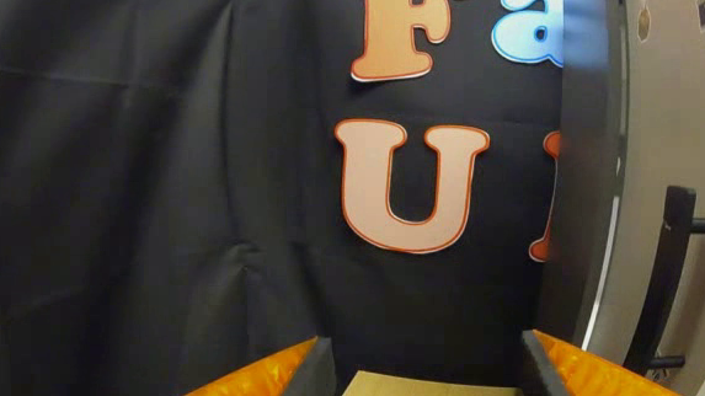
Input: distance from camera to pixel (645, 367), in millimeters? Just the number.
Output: 167
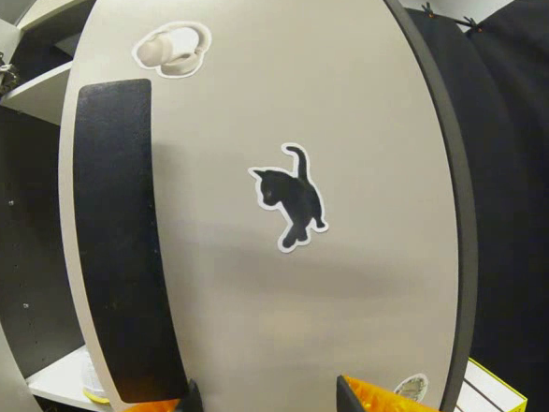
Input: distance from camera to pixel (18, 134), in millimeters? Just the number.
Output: 359
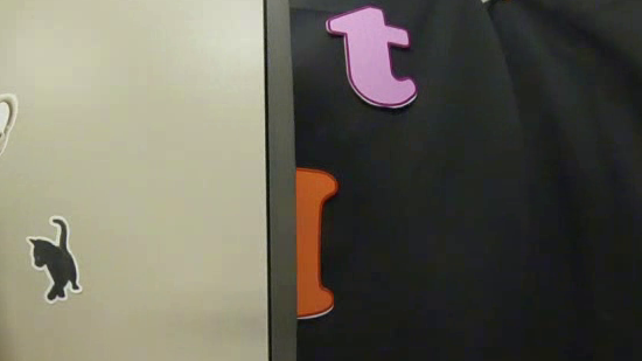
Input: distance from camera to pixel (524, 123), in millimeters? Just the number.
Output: 902
